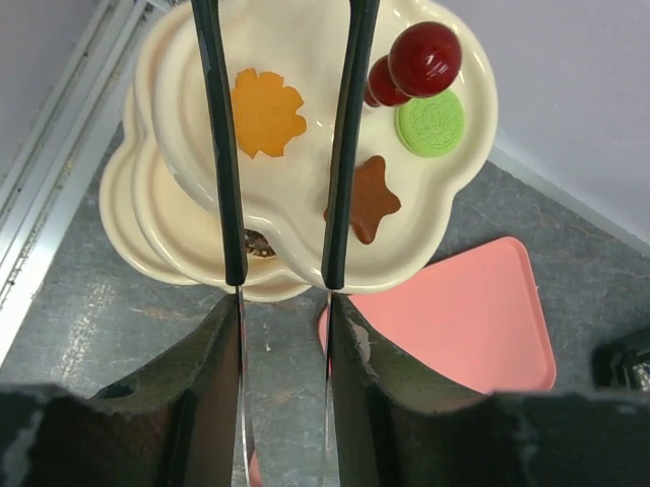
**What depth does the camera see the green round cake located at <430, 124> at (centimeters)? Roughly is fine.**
About 27 cm

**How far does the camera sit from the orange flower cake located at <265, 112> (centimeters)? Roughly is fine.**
About 22 cm

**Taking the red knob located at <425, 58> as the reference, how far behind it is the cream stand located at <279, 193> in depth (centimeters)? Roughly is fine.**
About 5 cm

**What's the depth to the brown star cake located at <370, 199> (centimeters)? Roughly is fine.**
About 25 cm

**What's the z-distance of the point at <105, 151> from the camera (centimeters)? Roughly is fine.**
About 42 cm

